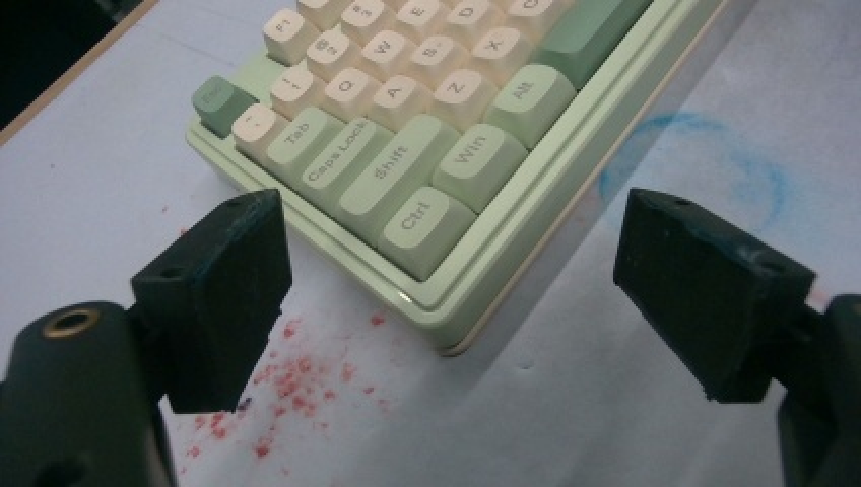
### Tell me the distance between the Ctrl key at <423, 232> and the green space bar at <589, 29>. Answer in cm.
Around 8 centimetres

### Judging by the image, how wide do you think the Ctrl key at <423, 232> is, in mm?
Around 17 millimetres

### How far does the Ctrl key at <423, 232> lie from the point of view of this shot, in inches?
Around 4 inches

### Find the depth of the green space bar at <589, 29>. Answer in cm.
Around 12 centimetres

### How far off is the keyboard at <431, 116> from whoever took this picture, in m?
Around 0.13 metres

